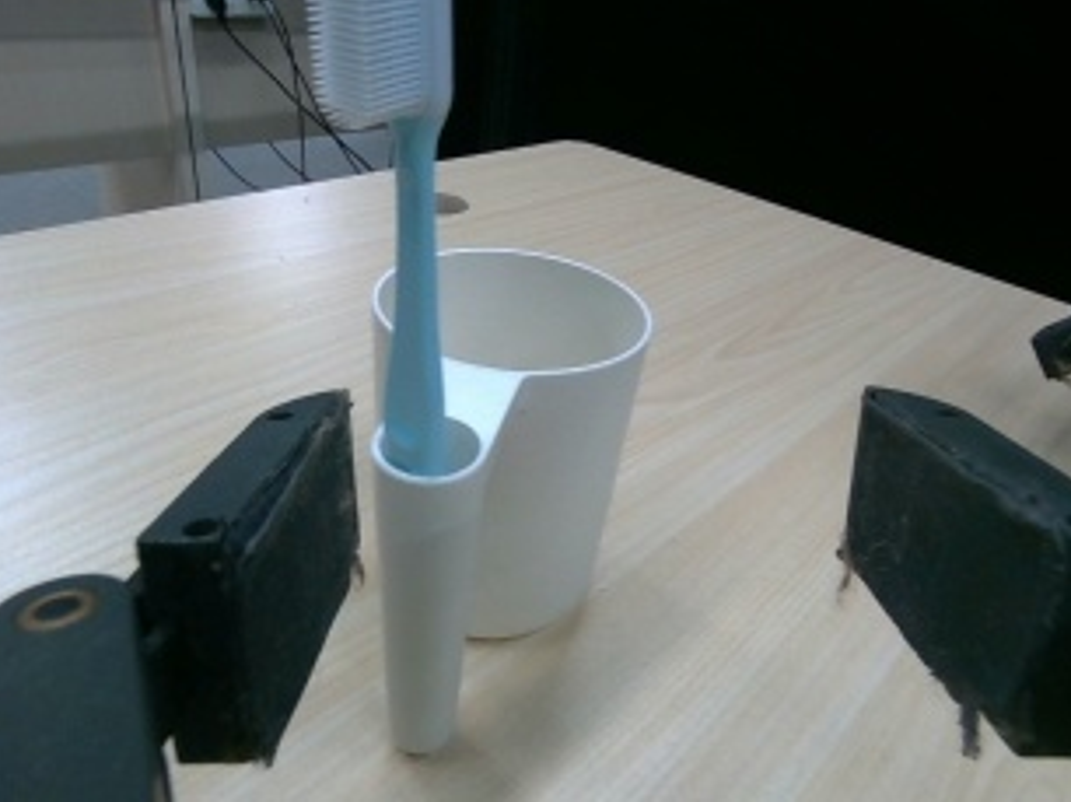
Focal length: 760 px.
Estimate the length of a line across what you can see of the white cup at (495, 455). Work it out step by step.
True span ≈ 14.2 cm
Endpoints: (424, 751), (543, 257)
Apparent span = √((543 − 424)² + (751 − 257)²) = 508 px
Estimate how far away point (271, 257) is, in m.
0.438
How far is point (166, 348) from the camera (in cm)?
34.4
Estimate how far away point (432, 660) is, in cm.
17.0
